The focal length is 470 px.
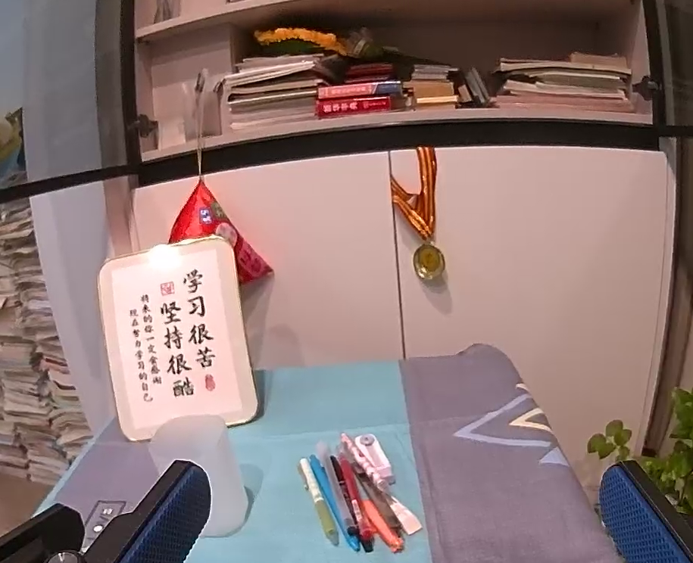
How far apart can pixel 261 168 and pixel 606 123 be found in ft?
2.048

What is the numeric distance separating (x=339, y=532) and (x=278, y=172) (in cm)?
61.4

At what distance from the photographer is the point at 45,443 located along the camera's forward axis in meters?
1.151

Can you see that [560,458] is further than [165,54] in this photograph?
No

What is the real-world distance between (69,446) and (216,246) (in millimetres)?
975

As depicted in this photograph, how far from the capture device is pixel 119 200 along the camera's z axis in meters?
0.843

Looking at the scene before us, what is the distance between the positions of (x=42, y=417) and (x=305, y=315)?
0.922 m

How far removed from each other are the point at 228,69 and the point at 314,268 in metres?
0.448

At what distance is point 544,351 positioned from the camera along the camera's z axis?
2.690 ft

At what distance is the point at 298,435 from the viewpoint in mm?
522

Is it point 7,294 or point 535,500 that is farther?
point 7,294

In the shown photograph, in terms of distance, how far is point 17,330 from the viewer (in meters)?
1.052

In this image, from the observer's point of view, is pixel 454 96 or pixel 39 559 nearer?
pixel 39 559

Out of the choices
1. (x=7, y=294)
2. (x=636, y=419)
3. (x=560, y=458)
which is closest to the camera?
(x=560, y=458)

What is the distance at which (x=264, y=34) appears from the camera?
0.850m

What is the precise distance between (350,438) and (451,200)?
17.83 inches

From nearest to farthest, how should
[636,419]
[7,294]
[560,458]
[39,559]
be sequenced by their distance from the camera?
[39,559] < [560,458] < [636,419] < [7,294]

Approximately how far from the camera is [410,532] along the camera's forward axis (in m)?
0.348

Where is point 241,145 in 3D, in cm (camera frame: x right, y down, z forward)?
(-19.7, -25.3, 82.8)

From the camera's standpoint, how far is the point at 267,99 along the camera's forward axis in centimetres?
83.4

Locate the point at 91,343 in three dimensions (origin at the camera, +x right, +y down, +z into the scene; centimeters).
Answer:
(-56.0, 11.8, 90.2)

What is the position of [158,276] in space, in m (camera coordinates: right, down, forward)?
(-0.246, -0.011, 0.575)

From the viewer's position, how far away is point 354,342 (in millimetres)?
873
